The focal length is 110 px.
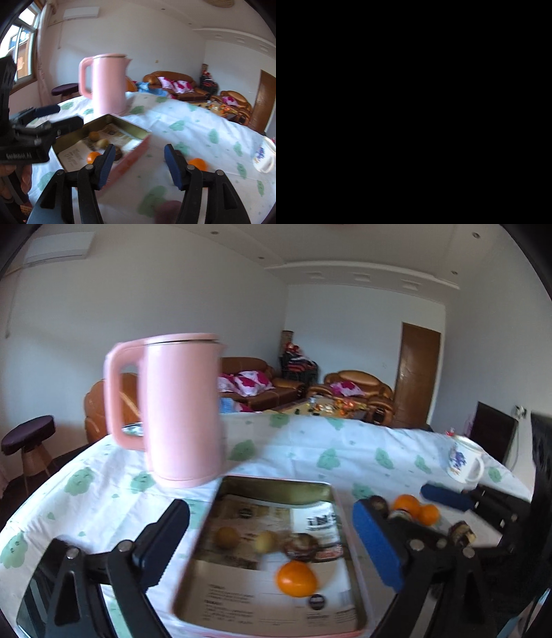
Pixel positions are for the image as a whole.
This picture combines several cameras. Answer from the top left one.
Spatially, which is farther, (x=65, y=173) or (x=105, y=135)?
(x=105, y=135)

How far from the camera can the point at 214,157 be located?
22.9 cm

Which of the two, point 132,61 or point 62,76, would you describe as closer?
point 62,76

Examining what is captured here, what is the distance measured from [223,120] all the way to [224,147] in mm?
112

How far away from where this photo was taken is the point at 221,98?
2569 millimetres

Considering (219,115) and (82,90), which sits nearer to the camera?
(82,90)

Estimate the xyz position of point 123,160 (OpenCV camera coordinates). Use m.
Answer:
(-0.027, 0.072, 0.171)

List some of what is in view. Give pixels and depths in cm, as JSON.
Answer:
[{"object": "tray", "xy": [131, 155], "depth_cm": 18.9}, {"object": "orange", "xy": [197, 164], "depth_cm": 17.9}]

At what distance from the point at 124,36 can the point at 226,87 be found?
12.602ft

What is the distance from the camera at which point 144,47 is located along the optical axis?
2302 millimetres

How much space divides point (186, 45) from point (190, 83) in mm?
1485

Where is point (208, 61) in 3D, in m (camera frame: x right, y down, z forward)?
(2.912, -2.438, 3.279)

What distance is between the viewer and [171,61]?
2846mm

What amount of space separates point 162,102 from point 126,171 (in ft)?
1.036

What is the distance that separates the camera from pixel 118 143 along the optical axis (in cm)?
26.6

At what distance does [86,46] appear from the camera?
168.7 centimetres

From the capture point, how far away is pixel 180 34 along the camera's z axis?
8.128 ft

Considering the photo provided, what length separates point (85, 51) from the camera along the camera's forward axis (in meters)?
1.739
